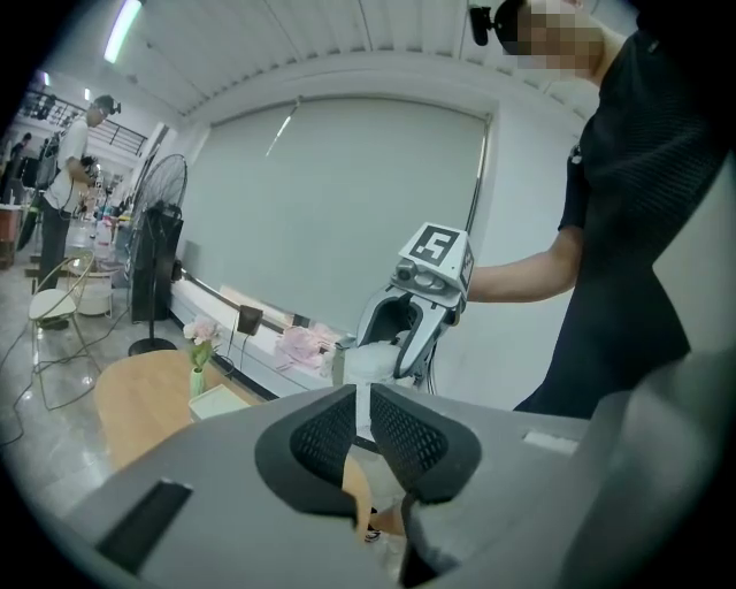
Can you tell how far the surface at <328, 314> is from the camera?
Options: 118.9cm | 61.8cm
118.9cm
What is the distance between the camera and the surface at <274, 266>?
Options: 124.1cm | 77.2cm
124.1cm
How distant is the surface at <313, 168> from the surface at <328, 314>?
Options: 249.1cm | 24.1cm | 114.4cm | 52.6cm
114.4cm
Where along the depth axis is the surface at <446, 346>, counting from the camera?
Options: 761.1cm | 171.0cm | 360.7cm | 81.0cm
81.0cm
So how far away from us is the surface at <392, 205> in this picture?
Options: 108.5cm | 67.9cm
108.5cm
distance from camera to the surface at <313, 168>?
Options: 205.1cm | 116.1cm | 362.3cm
116.1cm
